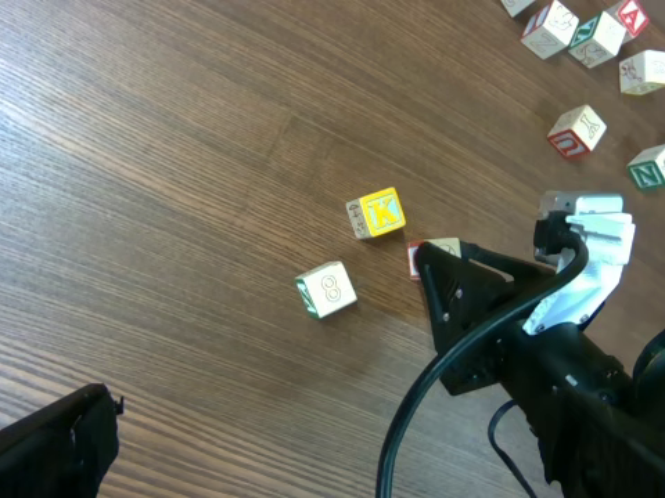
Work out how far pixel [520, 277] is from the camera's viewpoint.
Pixel [520, 277] sits about 29.2 cm away.
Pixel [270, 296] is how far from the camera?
About 32.6 cm.
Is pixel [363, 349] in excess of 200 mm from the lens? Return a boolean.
True
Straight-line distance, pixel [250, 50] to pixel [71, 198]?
I get 16.1 cm.
